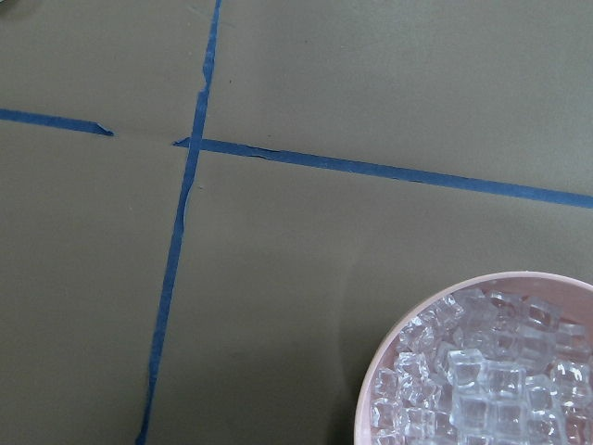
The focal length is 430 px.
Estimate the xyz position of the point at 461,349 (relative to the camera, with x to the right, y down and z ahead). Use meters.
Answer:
(0.115, 0.090, 0.299)

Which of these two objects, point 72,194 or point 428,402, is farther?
point 72,194

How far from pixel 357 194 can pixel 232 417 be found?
0.706ft

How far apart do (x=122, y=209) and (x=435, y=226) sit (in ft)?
0.88

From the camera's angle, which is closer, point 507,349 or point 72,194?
point 507,349

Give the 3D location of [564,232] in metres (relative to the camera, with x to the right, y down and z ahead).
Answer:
(0.218, 0.009, 0.350)

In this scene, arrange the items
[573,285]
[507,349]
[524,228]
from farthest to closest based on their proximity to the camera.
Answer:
1. [524,228]
2. [507,349]
3. [573,285]

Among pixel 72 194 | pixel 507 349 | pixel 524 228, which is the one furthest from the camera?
pixel 72 194

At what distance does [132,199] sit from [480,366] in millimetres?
307

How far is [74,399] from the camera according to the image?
0.37 metres

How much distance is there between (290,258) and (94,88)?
23.1cm

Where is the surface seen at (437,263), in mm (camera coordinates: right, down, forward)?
(116, 35, 355)

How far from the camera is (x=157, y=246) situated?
0.37 metres

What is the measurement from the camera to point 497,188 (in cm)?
35.5

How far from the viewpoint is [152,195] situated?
37.4 centimetres

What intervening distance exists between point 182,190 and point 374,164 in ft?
0.55

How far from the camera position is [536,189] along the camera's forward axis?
35.3cm

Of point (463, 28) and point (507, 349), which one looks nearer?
point (507, 349)

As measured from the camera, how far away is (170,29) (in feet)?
1.25

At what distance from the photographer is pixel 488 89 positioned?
0.36m

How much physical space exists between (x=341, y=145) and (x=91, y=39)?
24.5 centimetres

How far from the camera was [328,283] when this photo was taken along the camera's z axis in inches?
14.18

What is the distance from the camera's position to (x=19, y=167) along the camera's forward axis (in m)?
0.38
